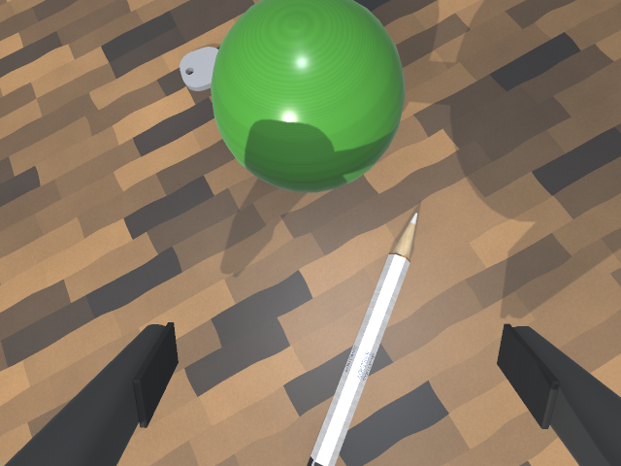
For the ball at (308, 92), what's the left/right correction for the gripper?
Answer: left 1.0 cm
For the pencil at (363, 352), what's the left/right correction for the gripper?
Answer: right 0.9 cm
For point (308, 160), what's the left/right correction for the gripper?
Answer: left 1.0 cm
